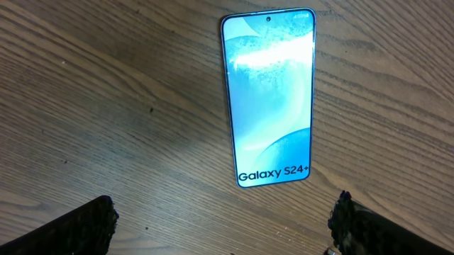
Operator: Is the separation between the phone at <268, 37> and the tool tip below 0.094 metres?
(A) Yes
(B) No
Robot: B
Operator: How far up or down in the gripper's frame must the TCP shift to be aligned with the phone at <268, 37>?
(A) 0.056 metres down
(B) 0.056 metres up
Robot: B
